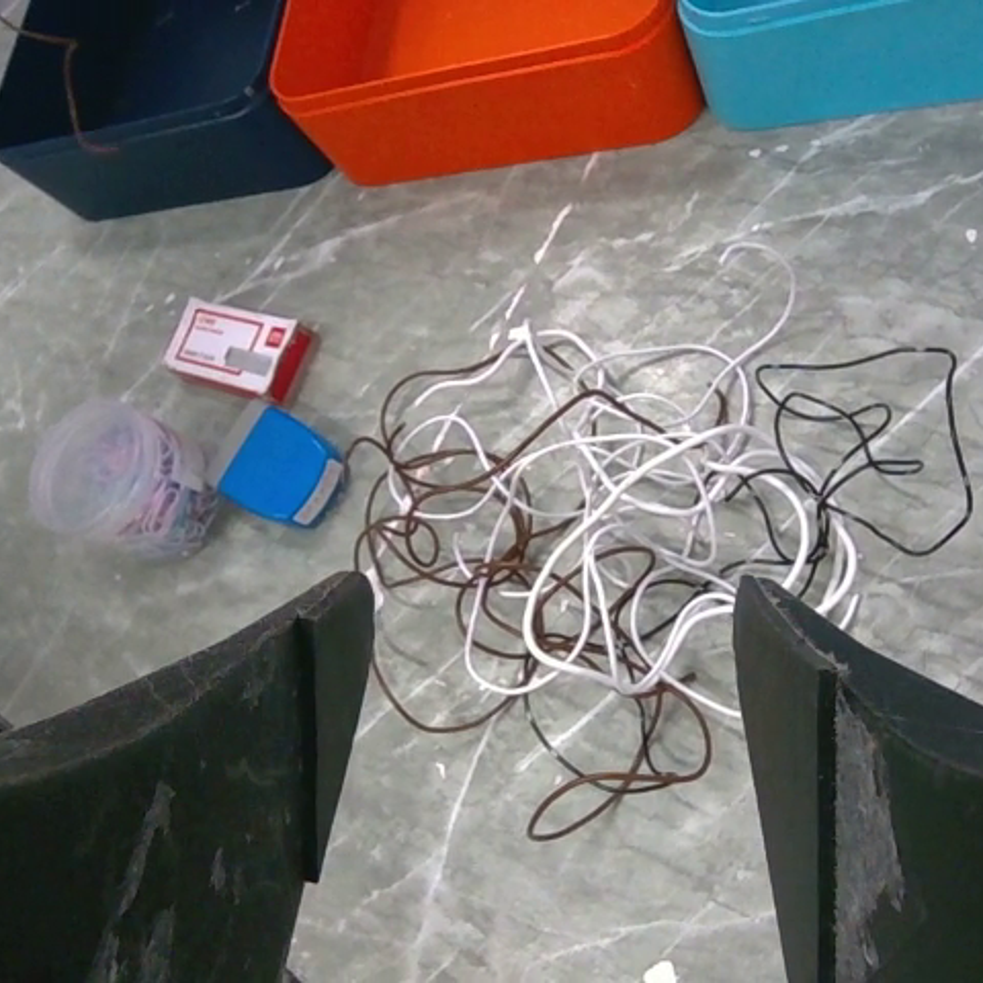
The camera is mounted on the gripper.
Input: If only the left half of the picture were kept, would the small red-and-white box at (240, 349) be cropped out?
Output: No
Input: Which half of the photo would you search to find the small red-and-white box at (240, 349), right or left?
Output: Left
